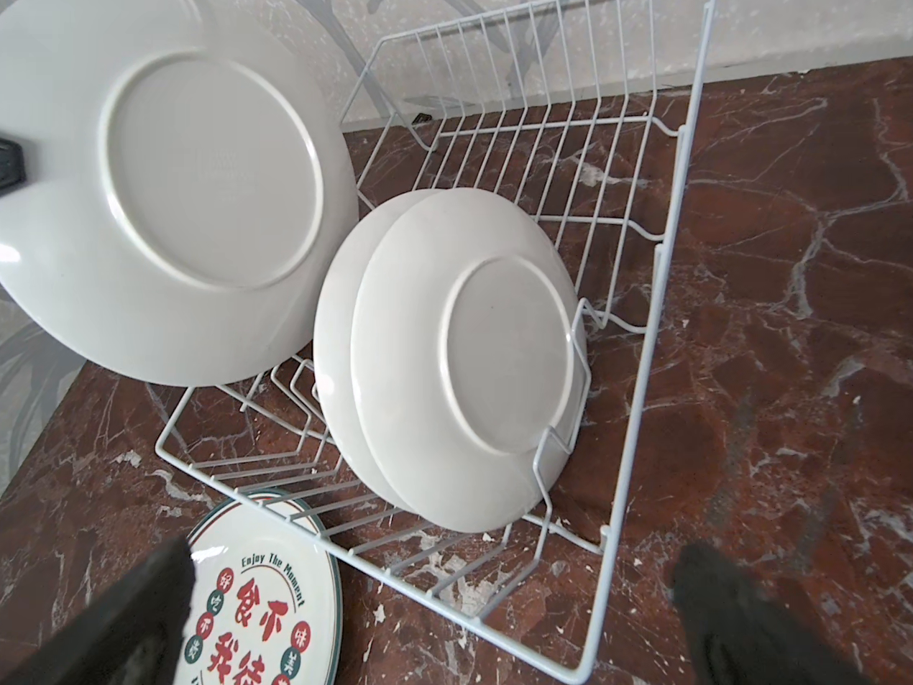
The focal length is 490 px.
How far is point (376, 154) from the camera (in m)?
0.643
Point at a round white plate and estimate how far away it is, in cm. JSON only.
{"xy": [167, 234], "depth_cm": 22.0}
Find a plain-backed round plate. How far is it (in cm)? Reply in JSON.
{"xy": [465, 354], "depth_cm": 26.5}
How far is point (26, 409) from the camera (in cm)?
71.0
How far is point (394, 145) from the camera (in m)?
0.637
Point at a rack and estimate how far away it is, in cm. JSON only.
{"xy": [508, 103], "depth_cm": 59.4}
